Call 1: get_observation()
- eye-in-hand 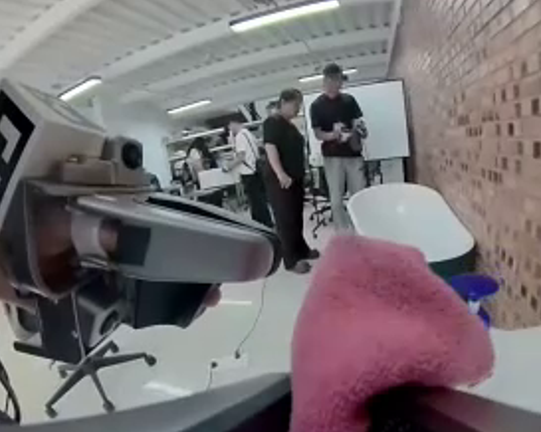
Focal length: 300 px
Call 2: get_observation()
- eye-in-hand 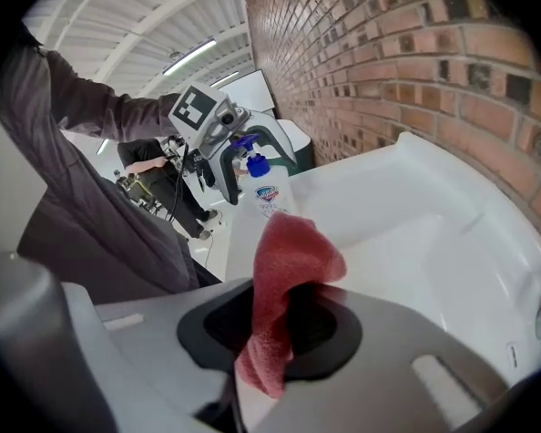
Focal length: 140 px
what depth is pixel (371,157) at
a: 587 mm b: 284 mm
b: 284 mm
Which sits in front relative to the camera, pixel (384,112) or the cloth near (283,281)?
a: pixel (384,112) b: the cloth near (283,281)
b: the cloth near (283,281)
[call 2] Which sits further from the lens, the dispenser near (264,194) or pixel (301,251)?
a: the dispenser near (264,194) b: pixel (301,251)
a: the dispenser near (264,194)
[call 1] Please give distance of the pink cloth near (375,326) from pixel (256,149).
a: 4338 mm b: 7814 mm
a: 4338 mm
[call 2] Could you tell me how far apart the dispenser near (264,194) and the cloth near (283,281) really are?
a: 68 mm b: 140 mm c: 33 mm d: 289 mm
b: 140 mm
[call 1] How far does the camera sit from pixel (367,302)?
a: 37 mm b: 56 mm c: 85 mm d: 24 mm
c: 85 mm
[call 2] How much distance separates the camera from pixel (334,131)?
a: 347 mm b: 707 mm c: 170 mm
b: 707 mm
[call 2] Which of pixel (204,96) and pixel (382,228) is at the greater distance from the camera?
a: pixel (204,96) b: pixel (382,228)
b: pixel (382,228)
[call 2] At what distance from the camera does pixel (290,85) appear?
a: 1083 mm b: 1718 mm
a: 1083 mm
